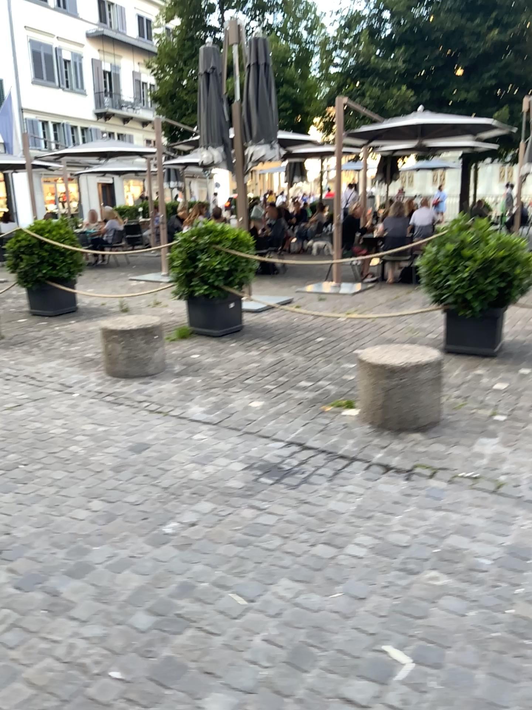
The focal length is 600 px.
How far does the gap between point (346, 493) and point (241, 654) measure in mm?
1115

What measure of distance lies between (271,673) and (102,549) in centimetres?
92

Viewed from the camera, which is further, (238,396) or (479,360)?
(479,360)

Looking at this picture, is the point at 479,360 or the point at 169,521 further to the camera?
the point at 479,360

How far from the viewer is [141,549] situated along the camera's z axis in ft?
7.56

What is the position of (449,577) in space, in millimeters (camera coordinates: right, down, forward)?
(651, 812, 2109)

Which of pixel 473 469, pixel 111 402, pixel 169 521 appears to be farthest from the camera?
pixel 111 402

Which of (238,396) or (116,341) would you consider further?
(116,341)

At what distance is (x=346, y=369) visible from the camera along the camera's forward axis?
4.75 meters

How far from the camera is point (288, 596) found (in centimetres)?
201

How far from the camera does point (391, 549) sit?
2287 millimetres

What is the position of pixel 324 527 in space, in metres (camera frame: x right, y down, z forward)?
(0.24, 0.74, 2.45)

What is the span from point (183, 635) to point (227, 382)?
8.88 ft

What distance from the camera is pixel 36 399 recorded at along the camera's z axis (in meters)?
4.11

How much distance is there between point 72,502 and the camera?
269 cm

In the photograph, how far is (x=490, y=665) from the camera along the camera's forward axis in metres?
1.70

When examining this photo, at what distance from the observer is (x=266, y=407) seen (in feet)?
12.9

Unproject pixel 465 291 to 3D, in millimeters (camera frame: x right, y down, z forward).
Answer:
(1610, -449, 4781)

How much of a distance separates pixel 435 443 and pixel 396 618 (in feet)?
5.01

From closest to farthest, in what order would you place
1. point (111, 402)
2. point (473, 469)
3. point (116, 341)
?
point (473, 469) < point (111, 402) < point (116, 341)

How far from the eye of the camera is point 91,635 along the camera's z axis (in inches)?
72.7

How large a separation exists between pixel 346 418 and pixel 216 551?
161cm

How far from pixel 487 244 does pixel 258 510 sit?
3319 millimetres
